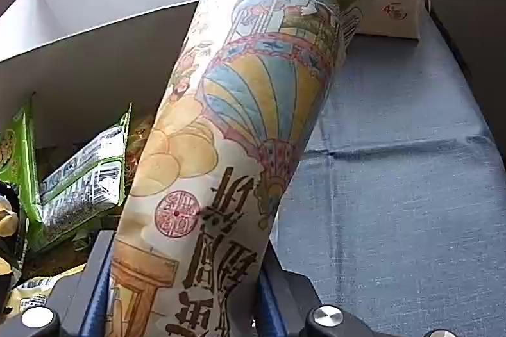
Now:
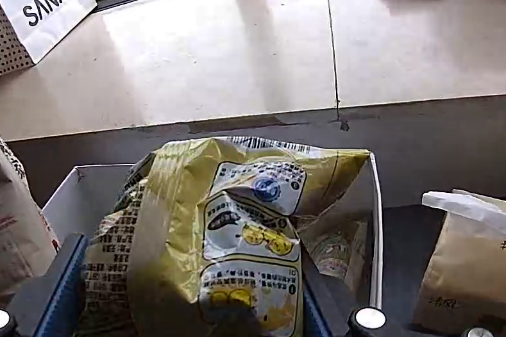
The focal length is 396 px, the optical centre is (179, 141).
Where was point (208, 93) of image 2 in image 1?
out of view
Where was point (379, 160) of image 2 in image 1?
out of view
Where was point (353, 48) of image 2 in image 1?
out of view
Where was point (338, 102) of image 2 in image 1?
out of view
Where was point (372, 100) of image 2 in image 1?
out of view
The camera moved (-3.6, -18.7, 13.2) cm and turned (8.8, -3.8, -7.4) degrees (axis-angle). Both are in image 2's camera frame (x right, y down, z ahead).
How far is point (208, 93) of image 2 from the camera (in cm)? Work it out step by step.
Same point in image 1: out of view, so can't triangulate
Depth by eye ≈ 40.7 cm
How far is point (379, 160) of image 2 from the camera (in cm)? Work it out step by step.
Same point in image 1: out of view, so can't triangulate
Depth by eye ≈ 32.9 cm
